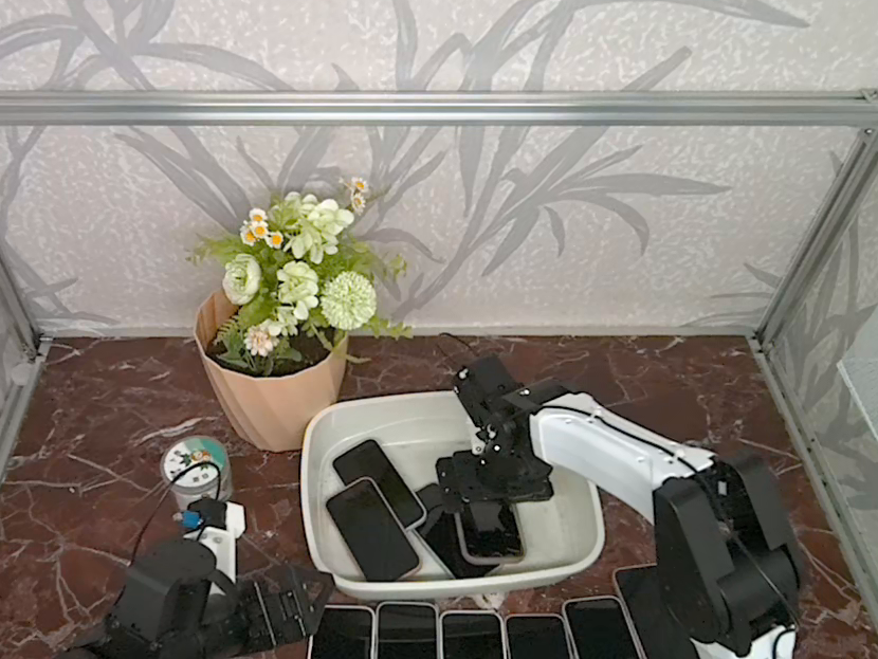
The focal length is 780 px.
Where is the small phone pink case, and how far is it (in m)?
(502, 550), 0.949 m
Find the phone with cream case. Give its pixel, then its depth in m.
(470, 635), 0.929 m
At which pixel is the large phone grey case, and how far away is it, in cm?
(606, 652), 89.6 cm
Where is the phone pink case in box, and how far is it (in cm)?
(536, 651), 89.6 cm
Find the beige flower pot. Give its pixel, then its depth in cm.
(286, 410), 98.8 cm
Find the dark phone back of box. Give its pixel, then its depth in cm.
(367, 459), 107.4 cm
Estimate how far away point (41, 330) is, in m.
1.255
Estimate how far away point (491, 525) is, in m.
1.075
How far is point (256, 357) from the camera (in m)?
0.977
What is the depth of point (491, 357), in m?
0.858
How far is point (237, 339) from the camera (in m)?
0.974
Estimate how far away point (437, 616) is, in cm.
92.1
